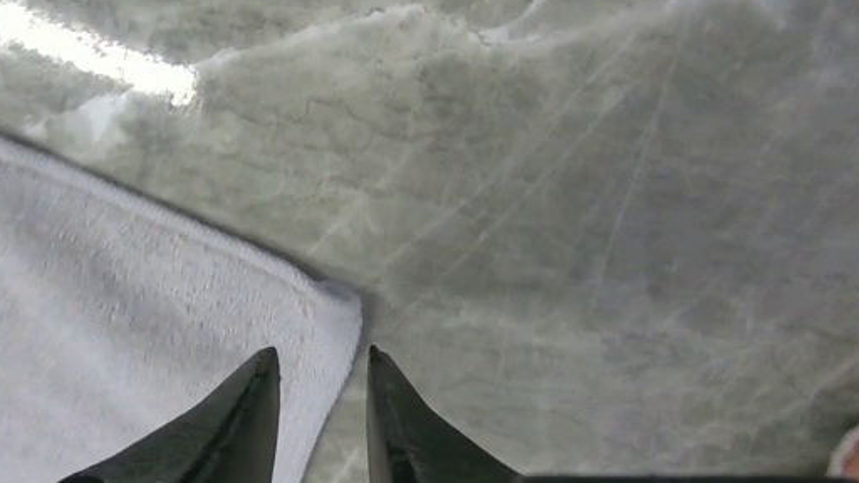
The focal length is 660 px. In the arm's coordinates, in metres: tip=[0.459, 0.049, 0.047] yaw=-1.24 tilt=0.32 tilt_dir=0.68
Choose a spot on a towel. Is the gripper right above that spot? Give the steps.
Towel: pixel (7, 314)
Spot straight below the gripper: (339, 285)
Offset right in the picture ≈ -0.101 m
Offset up in the picture ≈ -0.018 m
Picture right, in the arm's axes = (cos(yaw), sin(yaw)) = (cos(-1.24), sin(-1.24)) = (0.325, -0.946)
Picture up, in the arm's axes = (-sin(yaw), cos(yaw)) = (0.946, 0.325)
Move = offset right × picture right + offset up × picture up = -0.101 × (0.325, -0.946) + (-0.018) × (0.946, 0.325) = (-0.050, 0.090) m
Goal = tip + move = (0.459, 0.049) + (-0.050, 0.090) = (0.409, 0.139) m
Distance to move = √((-0.050)² + 0.090²) = 0.103 m
Lined up (within 0.02 m)? 0.103 ≥ 0.02, so no
